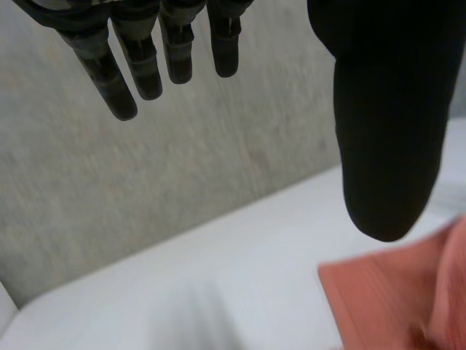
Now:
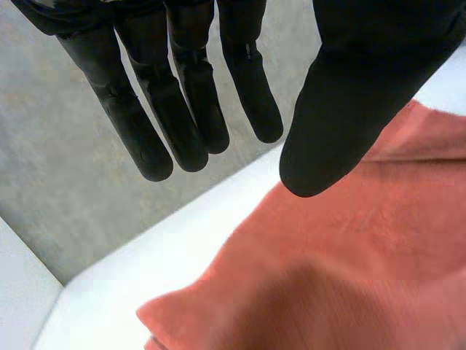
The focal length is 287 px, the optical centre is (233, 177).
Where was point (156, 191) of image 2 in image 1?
[153, 212]
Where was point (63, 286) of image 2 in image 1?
[18, 308]
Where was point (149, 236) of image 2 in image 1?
[135, 266]
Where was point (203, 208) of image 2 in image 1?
[205, 244]
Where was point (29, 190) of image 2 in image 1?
[2, 188]
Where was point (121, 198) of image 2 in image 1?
[111, 214]
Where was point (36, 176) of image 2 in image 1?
[14, 172]
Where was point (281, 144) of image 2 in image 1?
[300, 182]
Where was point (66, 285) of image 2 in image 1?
[22, 308]
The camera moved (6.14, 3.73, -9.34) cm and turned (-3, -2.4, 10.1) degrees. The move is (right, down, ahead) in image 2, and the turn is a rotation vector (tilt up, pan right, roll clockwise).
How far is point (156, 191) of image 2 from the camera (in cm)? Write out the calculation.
In image 1: (153, 212)
Lens distortion: small
Corrected for the turn = (153, 212) rotated by (3, 2.4, -10.1) degrees = (172, 209)
Shift in y = 209 - 191 = 18 px
Pixels from centre = 209 - 177 = 32 px
Depth = (focal length * move down - pixels from centre * move ahead) / shift = (287 * 3.73 - 32 * (-9.34)) / 18 = (1070.51 - (-298.88)) / 18 = 1369.39 / 18 = 76.1 cm
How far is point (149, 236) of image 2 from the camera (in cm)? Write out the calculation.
In image 1: (135, 266)
Lens distortion: small
Corrected for the turn = (135, 266) rotated by (3, 2.4, -10.1) degrees = (165, 263)
Shift in y = 263 - 236 = 27 px
Pixels from centre = 263 - 177 = 86 px
Depth = (focal length * move down - pixels from centre * move ahead) / shift = (287 * 3.73 - 86 * (-9.34)) / 27 = (1070.51 - (-803.24)) / 27 = 1873.75 / 27 = 69.4 cm
